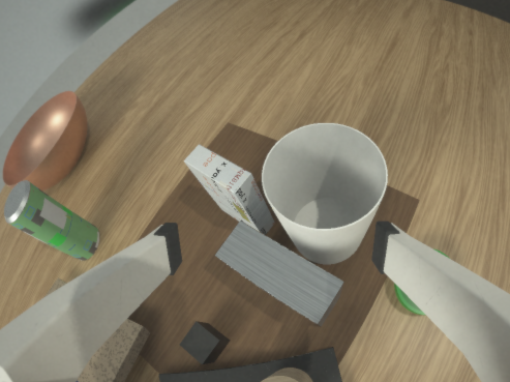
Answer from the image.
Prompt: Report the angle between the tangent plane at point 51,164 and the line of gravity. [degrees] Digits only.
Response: 7

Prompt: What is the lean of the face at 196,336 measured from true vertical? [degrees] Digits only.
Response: 90

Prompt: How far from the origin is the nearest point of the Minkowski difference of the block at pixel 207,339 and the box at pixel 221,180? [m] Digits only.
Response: 0.105

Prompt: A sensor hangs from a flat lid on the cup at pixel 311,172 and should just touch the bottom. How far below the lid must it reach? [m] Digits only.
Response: 0.108

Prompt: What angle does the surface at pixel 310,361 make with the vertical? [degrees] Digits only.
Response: 90

